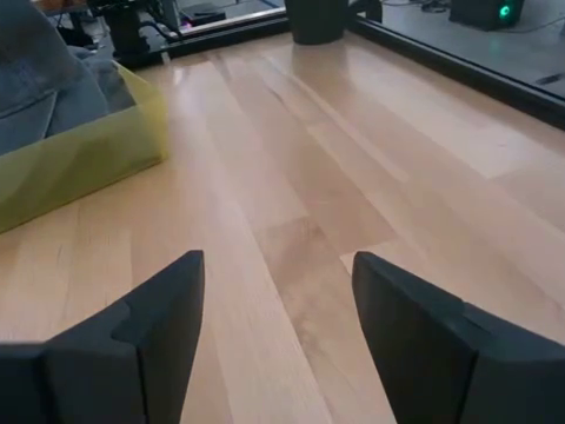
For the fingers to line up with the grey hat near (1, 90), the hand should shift 221 mm to the left.
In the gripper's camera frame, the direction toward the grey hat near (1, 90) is up.
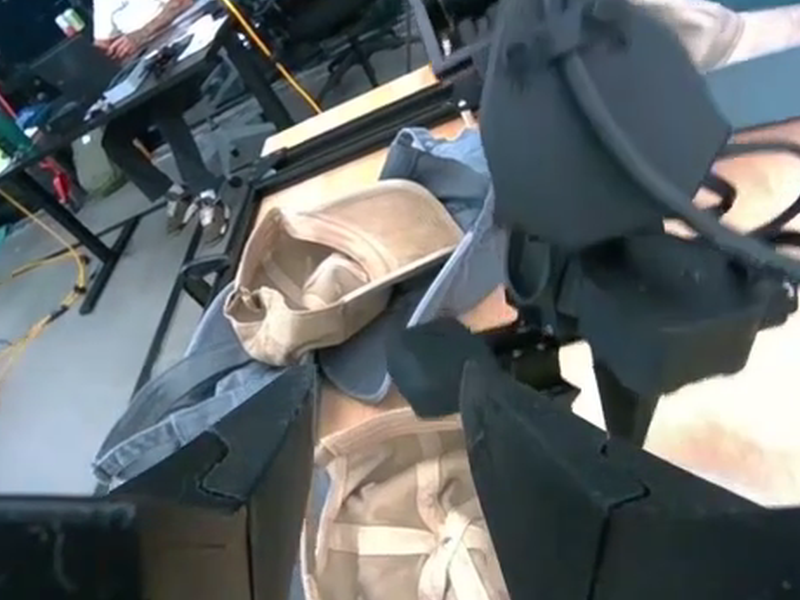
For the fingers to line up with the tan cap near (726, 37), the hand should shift 269 mm to the right.
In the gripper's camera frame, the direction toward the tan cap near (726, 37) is up.
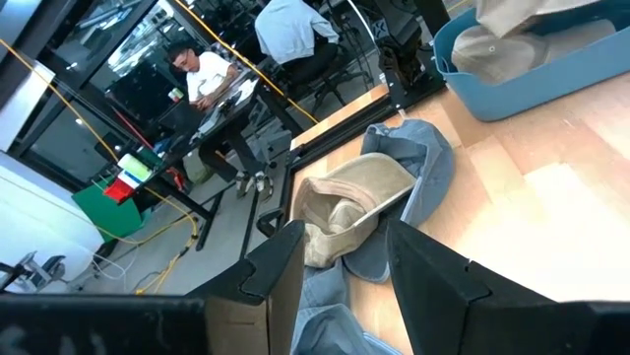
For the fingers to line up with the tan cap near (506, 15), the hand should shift 232 mm to the right.
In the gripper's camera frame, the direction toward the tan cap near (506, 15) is up.
